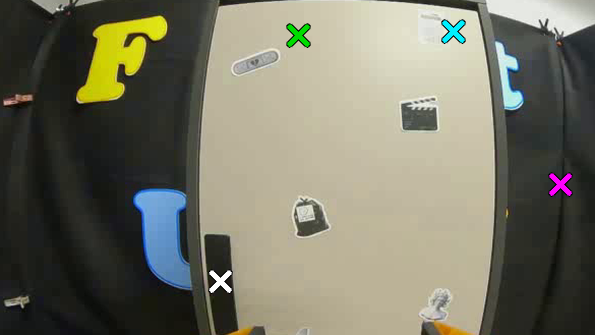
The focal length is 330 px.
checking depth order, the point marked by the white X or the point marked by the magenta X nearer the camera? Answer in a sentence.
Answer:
In the depth comparison of the point marked by the white X and the point marked by the magenta X, the closer one is the point marked by the white X.
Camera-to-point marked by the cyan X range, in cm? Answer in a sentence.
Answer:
The point marked by the cyan X has a depth from the camera of 38.5 cm.
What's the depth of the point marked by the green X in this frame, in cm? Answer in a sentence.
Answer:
Judging by eye, the point marked by the green X is 40.4 cm from the camera.
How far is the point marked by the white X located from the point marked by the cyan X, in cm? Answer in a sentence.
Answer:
A straight line from the point marked by the white X to the point marked by the cyan X would be 48.6 cm long.
